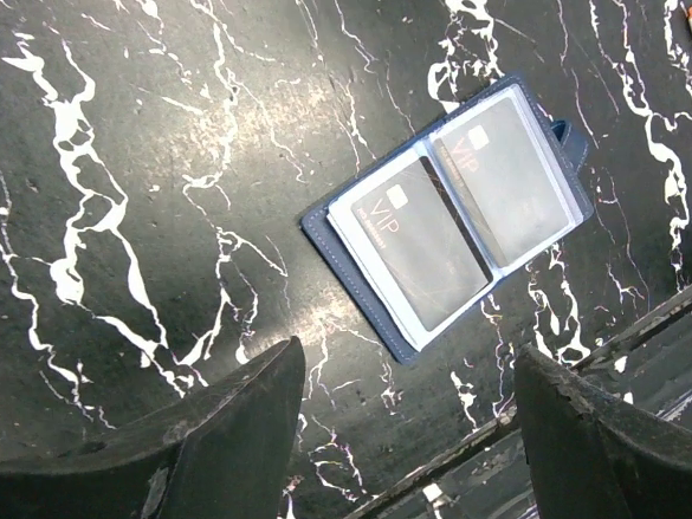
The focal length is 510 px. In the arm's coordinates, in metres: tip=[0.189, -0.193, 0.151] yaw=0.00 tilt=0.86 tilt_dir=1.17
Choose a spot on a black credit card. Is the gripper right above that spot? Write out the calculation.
Black credit card: pixel (486, 150)
Going straight down, the gripper lands at: (301, 295)
Gap right in the picture ≈ 0.103 m
Gap up in the picture ≈ 0.081 m
Picture right, in the arm's axes = (cos(yaw), sin(yaw)) = (cos(0.00), sin(0.00)) = (1.000, 0.000)
Picture up, in the arm's axes = (-sin(yaw), cos(yaw)) = (0.000, 1.000)
Move = gap right × picture right + gap up × picture up = 0.103 × (1.000, 0.000) + 0.081 × (0.000, 1.000) = (0.103, 0.081) m
Target = tip + move = (0.189, -0.193) + (0.103, 0.081) = (0.292, -0.112) m
Distance to move = √(0.103² + 0.081²) = 0.131 m
Lined up (within 0.02 m)? 0.131 ≥ 0.02, so no
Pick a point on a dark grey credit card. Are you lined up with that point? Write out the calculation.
Dark grey credit card: pixel (406, 215)
Going straight down, the gripper lands at: (301, 295)
Gap right in the picture ≈ 0.055 m
Gap up in the picture ≈ 0.043 m
Picture right, in the arm's axes = (cos(yaw), sin(yaw)) = (cos(0.00), sin(0.00)) = (1.000, 0.000)
Picture up, in the arm's axes = (-sin(yaw), cos(yaw)) = (0.000, 1.000)
Move = gap right × picture right + gap up × picture up = 0.055 × (1.000, 0.000) + 0.043 × (0.000, 1.000) = (0.055, 0.043) m
Target = tip + move = (0.189, -0.193) + (0.055, 0.043) = (0.244, -0.150) m
Distance to move = √(0.055² + 0.043²) = 0.070 m
Lined up (within 0.02 m)? 0.070 ≥ 0.02, so no
